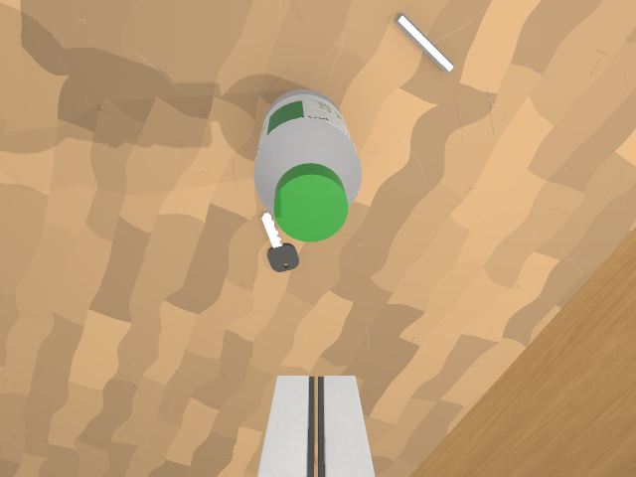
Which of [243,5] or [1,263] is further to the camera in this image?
[1,263]

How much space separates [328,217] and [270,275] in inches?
6.19

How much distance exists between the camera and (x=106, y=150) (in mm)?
280

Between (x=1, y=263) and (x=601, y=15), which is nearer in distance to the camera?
(x=601, y=15)

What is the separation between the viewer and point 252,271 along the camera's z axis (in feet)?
1.078

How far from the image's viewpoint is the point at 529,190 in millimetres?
309

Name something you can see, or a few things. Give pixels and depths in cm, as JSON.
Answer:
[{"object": "bottle", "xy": [306, 166], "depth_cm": 18.2}, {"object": "key", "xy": [279, 248], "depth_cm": 31.6}]

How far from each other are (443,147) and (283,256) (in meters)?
0.131

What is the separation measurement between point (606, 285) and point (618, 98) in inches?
58.28

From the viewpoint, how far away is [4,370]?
0.361m

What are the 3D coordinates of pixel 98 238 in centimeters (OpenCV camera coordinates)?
(-15.0, 0.0, 30.9)

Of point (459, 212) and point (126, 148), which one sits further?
point (459, 212)

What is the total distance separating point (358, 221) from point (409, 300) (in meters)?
0.082

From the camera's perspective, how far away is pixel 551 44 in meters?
0.263

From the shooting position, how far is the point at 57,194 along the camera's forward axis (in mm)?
292

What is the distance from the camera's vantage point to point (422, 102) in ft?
0.905

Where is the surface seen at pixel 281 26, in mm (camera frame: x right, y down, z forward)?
(-20, -118, 251)

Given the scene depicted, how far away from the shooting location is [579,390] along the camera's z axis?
175.6 cm
